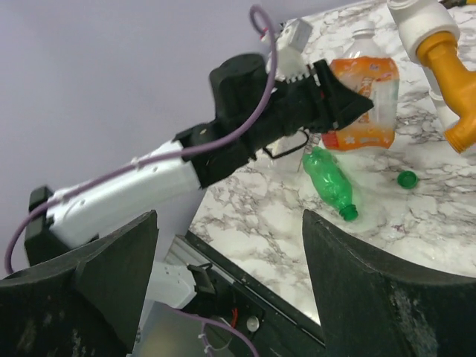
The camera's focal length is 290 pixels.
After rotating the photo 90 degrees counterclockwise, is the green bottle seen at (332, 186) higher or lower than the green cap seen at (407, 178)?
Lower.
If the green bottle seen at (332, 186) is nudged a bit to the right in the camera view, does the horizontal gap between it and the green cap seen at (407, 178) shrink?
Yes.
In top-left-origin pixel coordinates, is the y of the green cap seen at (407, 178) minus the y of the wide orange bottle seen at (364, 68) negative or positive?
Positive.
